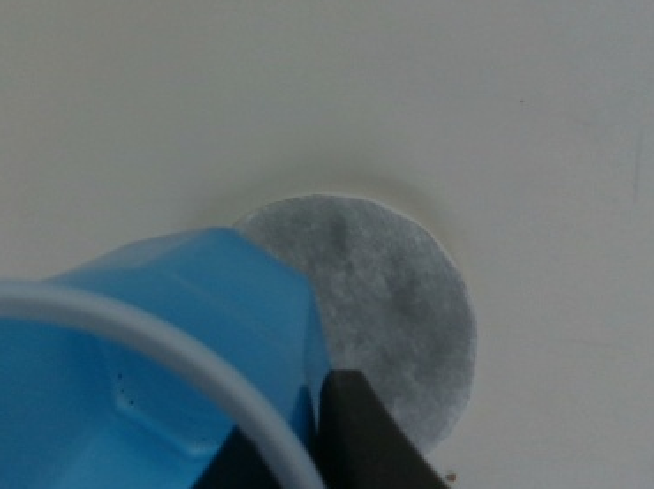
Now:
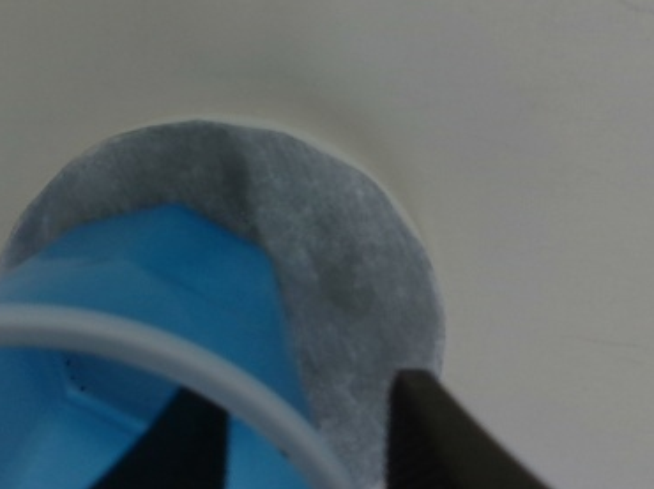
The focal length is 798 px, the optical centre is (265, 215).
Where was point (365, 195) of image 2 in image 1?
[421, 240]
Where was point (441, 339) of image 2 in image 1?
[474, 338]
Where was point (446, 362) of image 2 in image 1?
[478, 355]
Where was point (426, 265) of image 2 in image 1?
[463, 288]
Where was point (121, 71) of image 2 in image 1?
[267, 165]
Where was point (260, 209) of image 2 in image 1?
[354, 250]
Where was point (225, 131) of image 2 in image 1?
[332, 201]
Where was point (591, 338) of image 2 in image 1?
[576, 338]
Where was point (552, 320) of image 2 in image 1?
[549, 326]
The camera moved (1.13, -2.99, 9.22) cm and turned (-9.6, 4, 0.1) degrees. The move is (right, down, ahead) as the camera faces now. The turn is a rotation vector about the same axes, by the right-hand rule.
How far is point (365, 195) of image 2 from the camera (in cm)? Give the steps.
Match in image 1: (421, 240)
Lens distortion: small
With the camera's turn undone = (421, 240) rotated by (9.6, -4, -0.1) degrees = (365, 106)
Shift in y = 106 - 195 = -89 px
Pixels from centre = 106 - 215 = -109 px
Depth = (focal length × move down - pixels from centre × move ahead) / shift = (798 × (-2.99) - (-109) × 9.22) / (-89) = (-2386.02 - (-1004.98)) / (-89) = -1381.04 / (-89) = 15.5 cm
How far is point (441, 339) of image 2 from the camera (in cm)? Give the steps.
Match in image 1: (474, 338)
Lens distortion: small
With the camera's turn undone = (474, 338) rotated by (9.6, -4, -0.1) degrees = (413, 202)
Shift in y = 202 - 339 = -137 px
Pixels from centre = 202 - 215 = -13 px
Depth = (focal length × move down - pixels from centre × move ahead) / shift = (798 × (-2.99) - (-13) × 9.22) / (-137) = (-2386.02 - (-119.86)) / (-137) = -2266.16 / (-137) = 16.5 cm
